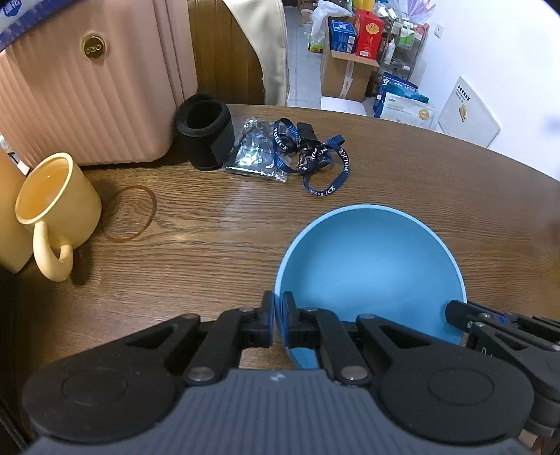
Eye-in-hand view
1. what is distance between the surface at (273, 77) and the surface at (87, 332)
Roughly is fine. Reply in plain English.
The segment joining the surface at (273, 77) and the surface at (87, 332) has a length of 523 millimetres.
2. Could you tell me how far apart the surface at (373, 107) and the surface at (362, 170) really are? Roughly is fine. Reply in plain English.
The distance separating the surface at (373, 107) and the surface at (362, 170) is roughly 1620 millimetres.
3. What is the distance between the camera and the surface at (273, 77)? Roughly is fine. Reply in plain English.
The depth at the surface at (273, 77) is 457 millimetres.
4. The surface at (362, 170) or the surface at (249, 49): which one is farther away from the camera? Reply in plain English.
In this photo, of the surface at (362, 170) and the surface at (249, 49), the more distant one is the surface at (249, 49).
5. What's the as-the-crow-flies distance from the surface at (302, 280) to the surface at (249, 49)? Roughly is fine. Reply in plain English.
distance from the surface at (302, 280) to the surface at (249, 49) is roughly 429 millimetres
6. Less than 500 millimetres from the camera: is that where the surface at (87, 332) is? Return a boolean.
true
